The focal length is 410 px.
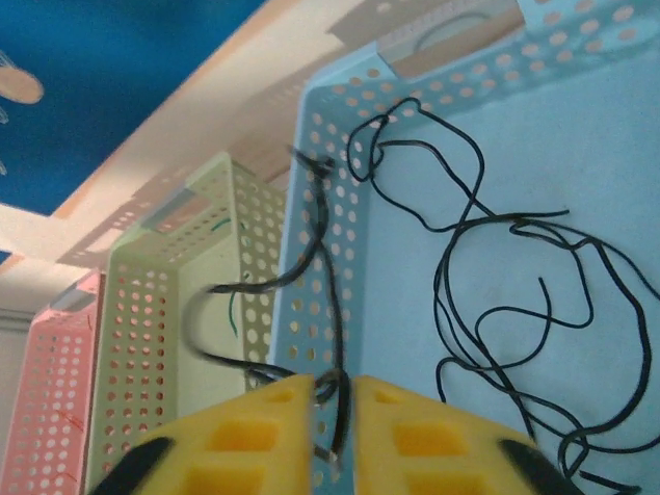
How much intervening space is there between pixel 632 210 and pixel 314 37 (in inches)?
9.26

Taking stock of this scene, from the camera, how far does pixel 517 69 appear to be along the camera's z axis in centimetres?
25.1

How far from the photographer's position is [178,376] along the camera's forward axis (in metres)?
0.43

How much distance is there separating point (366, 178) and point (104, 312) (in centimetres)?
29.5

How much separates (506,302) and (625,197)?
8.3 centimetres

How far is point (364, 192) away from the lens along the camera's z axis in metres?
0.33

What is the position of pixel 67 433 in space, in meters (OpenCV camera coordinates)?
(-0.344, 0.242, 0.526)

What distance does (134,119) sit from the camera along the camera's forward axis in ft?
1.16

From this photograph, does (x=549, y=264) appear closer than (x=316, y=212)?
Yes

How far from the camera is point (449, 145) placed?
0.29 metres

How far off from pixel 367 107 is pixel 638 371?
23.0 cm

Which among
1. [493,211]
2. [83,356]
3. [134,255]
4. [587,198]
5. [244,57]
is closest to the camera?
[587,198]

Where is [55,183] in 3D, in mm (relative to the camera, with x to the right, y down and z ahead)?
(-285, -66, 420)

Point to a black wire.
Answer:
[325,260]

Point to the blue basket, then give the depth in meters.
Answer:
[311,217], 0.278 meters

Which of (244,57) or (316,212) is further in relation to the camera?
(244,57)

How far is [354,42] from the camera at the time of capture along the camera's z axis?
30.7 cm

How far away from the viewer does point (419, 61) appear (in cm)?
26.4

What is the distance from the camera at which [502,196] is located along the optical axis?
26.0 cm
